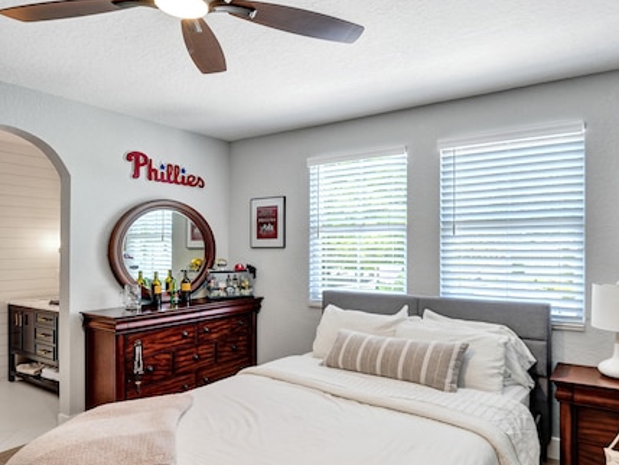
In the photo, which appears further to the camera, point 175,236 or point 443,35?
point 175,236

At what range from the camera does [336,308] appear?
346cm

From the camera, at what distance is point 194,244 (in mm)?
4522

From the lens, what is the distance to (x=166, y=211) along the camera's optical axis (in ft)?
14.1

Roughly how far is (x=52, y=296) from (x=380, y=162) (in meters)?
4.31

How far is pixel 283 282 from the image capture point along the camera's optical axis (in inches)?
172

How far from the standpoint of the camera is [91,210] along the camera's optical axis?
3769 millimetres

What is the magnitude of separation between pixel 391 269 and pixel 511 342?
4.04ft

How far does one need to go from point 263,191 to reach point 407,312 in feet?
6.75

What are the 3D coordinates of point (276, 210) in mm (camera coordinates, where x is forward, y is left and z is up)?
(4441, 312, 216)

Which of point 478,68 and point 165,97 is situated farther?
point 165,97

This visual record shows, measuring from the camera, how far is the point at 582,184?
276 cm

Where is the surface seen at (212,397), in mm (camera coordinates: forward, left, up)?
(2442, 521, -910)

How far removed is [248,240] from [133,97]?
1729 millimetres

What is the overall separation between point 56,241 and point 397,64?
4.76m

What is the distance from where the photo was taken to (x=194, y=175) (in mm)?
4550

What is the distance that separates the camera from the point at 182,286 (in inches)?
168

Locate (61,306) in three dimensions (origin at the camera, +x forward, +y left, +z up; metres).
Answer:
(3.67, 1.93, -0.59)

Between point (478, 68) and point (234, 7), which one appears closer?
point (234, 7)

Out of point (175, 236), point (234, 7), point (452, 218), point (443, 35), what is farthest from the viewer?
point (175, 236)

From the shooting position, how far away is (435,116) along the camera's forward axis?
3.43 meters

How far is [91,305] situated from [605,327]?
3.71 meters

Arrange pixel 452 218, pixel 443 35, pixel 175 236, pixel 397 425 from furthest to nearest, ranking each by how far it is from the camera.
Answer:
1. pixel 175 236
2. pixel 452 218
3. pixel 443 35
4. pixel 397 425
